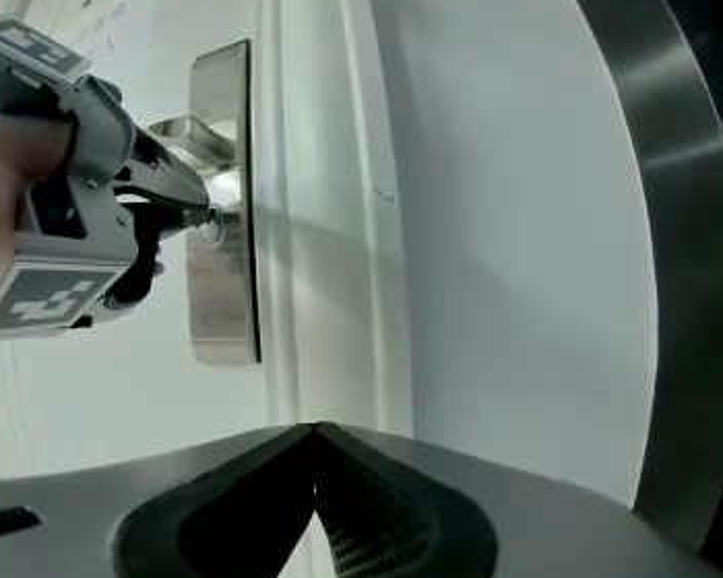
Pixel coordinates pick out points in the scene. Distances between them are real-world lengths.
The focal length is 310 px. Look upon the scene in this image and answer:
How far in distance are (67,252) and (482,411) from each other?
0.781 ft

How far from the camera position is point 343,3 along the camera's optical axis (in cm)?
18.5

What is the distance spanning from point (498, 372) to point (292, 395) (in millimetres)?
142

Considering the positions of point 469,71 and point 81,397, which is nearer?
point 469,71

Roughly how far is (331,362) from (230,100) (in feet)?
0.848

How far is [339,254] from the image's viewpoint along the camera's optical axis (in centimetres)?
19.6

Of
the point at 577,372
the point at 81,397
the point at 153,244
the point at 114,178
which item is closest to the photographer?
the point at 114,178

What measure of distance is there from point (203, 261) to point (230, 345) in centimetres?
8.1

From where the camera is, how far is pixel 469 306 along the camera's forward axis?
0.665 feet

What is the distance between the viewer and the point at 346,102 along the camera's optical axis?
18.9 cm

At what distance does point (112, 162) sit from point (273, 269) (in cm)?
12.9

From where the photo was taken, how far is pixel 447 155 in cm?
20.3

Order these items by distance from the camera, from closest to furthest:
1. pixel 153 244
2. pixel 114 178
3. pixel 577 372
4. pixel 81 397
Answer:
pixel 114 178
pixel 153 244
pixel 577 372
pixel 81 397

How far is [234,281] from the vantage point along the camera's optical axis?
252 millimetres

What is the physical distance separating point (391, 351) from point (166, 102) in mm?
350

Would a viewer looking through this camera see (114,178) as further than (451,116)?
No

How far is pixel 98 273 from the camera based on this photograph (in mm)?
94

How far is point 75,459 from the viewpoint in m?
0.308

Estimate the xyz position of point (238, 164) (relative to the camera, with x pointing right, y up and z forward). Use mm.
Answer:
(-108, 112, 250)

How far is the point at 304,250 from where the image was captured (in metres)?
0.208

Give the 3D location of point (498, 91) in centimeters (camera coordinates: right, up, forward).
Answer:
(10.3, 13.9, 19.6)

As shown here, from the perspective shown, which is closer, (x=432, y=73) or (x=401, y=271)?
(x=401, y=271)

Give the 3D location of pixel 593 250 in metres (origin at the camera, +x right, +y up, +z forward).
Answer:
(0.158, 0.023, 0.190)
